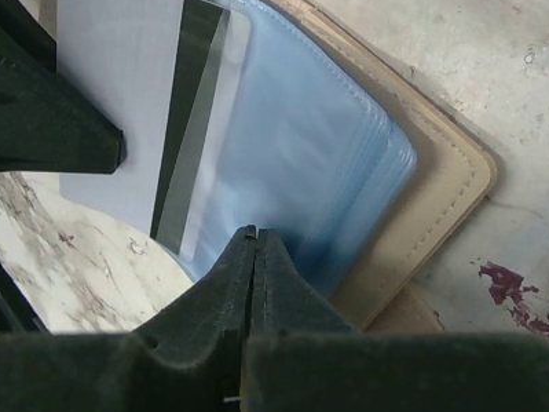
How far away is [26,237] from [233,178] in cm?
18.0

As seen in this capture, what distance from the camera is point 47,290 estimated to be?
0.939 feet

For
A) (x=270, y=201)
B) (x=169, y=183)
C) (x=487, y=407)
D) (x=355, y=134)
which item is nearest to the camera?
(x=487, y=407)

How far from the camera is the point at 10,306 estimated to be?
0.337m

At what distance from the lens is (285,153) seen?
135mm

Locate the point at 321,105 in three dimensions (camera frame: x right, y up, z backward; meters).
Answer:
(0.011, 0.023, -0.124)

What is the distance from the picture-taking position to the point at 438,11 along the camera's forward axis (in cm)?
10.9

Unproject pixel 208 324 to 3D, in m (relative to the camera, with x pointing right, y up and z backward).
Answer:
(-0.010, -0.018, -0.084)

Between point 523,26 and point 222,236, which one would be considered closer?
point 523,26

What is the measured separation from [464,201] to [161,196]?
0.094 m

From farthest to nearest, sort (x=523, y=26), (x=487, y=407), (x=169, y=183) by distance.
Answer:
(x=169, y=183) > (x=523, y=26) > (x=487, y=407)

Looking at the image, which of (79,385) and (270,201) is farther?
(270,201)

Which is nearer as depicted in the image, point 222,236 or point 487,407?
point 487,407

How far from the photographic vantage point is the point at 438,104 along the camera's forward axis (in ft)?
0.378

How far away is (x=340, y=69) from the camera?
12.3cm

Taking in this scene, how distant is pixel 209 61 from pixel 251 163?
2.9 cm

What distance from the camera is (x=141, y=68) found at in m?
0.147

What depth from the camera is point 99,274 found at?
24.2cm

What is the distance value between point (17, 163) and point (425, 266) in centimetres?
11.8

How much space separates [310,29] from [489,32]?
4.4 cm

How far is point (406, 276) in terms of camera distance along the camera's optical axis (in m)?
0.130

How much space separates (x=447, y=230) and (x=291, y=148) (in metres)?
0.042

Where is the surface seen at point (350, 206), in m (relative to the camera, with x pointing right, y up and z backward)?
(0.018, 0.000, -0.127)
